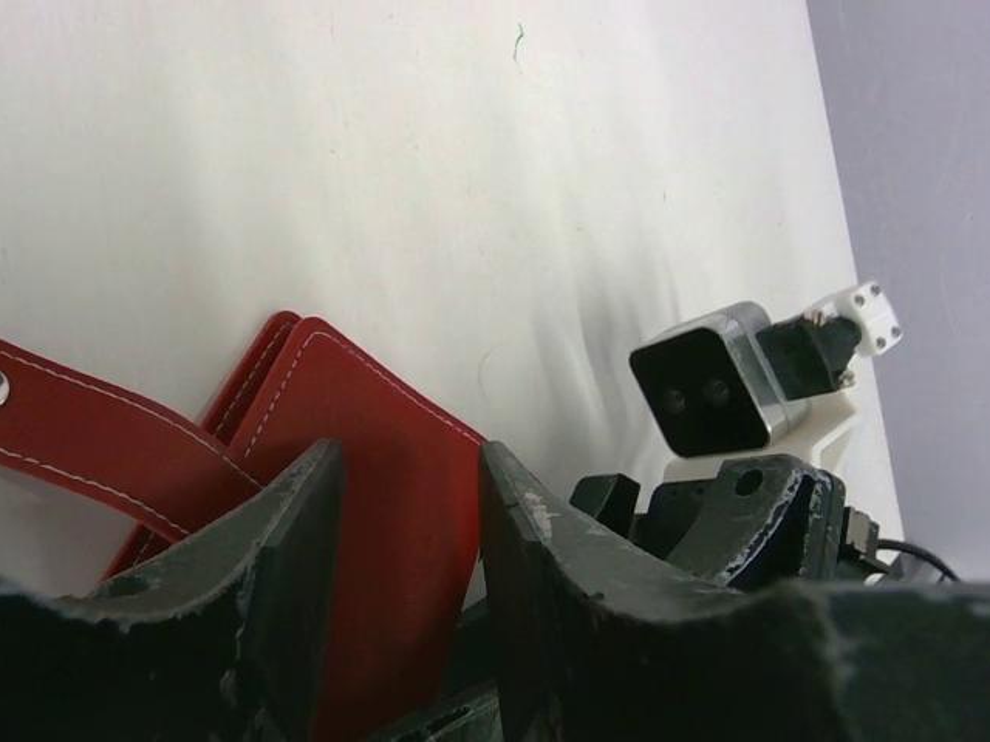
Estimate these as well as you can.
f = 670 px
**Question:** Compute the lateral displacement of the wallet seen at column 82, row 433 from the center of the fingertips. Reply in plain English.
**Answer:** Measured sideways from the fingers, the position of the wallet seen at column 82, row 433 is 6.2 centimeters to the left.

